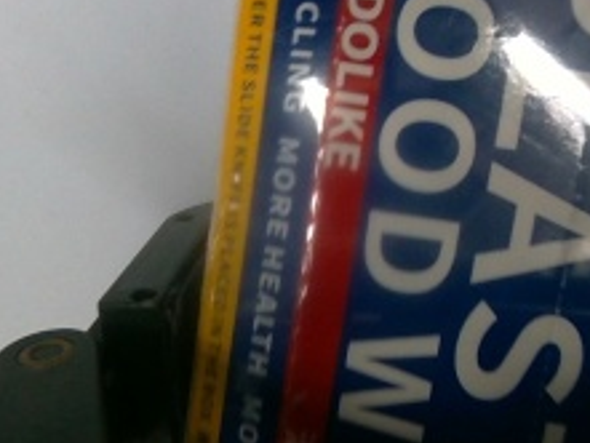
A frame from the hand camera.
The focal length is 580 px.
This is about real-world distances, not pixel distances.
**Question:** How long would a straight line from the spot at pixel (x=577, y=28) to the spot at pixel (x=340, y=257) be?
**Answer:** About 3.5 centimetres.

**Question:** How long would a straight line from the spot at pixel (x=391, y=4) to the spot at pixel (x=270, y=382) be?
**Answer:** About 4.4 centimetres.

**Question:** How long would a straight line from the spot at pixel (x=65, y=244) to the spot at pixel (x=188, y=262) be?
**Answer:** About 5.4 centimetres.

**Question:** How far away from the viewer does the spot at pixel (x=188, y=262) sit?
**Answer:** The spot at pixel (x=188, y=262) sits about 8.3 centimetres away.

**Question:** Check whether the distance from the camera to the spot at pixel (x=110, y=246) exceeds 24 centimetres. Reply YES or NO.
**Answer:** NO

**Question:** Which one is closer up, the spot at pixel (x=65, y=244) or the spot at pixel (x=391, y=4)?
**Answer:** The spot at pixel (x=391, y=4) is the nearer one.

